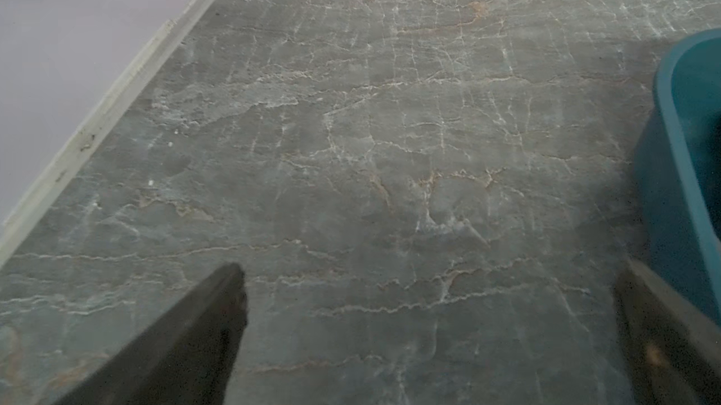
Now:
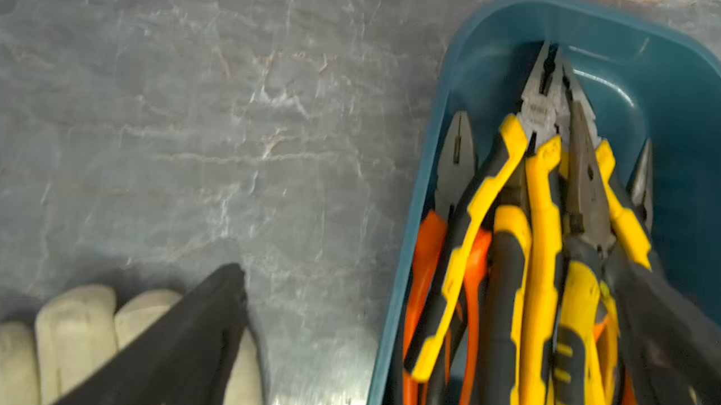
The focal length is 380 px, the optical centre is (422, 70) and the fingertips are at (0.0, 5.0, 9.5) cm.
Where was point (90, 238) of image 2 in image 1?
out of view
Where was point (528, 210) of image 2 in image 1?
out of view
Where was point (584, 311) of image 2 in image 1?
out of view
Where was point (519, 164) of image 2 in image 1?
out of view
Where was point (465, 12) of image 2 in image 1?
[622, 107]
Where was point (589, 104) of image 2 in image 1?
out of view
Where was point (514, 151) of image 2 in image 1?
out of view
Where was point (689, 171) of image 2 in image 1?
out of view
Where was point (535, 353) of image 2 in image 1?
out of view
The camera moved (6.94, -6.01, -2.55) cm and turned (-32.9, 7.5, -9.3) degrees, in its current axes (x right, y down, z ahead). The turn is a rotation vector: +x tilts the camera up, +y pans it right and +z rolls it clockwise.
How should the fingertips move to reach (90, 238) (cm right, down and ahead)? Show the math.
Match in image 1: out of view, so can't triangulate
Depth by eye ≈ 20.3 cm
Right of the camera ≈ -17.8 cm
Down from the camera ≈ 8.4 cm
Offset = (right, down, depth) - fingertips = (-17.8, 8.4, 20.3) - (0.0, 5.0, 9.5) = (-17.8, 3.4, 10.8) cm
Would the fingertips close on that exact spot? no
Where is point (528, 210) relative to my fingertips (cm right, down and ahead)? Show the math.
Match in image 1: out of view, so can't triangulate
Depth by eye ≈ 20.7 cm
Right of the camera ≈ 5.7 cm
Down from the camera ≈ 7.1 cm
Offset = (right, down, depth) - fingertips = (5.7, 7.1, 20.7) - (0.0, 5.0, 9.5) = (5.7, 2.1, 11.2) cm
Would the fingertips close on that exact spot? no
